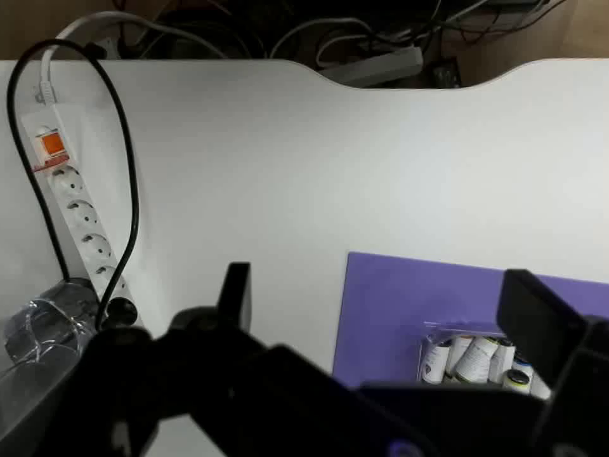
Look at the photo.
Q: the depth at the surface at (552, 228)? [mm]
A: The depth is 523 mm.
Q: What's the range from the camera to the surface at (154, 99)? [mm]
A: About 532 mm from the camera.
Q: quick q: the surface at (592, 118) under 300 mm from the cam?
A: No.
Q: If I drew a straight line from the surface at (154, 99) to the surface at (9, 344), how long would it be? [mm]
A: approx 310 mm
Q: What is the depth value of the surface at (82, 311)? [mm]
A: I'd estimate 553 mm.
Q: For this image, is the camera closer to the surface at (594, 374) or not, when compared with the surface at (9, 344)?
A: Yes.
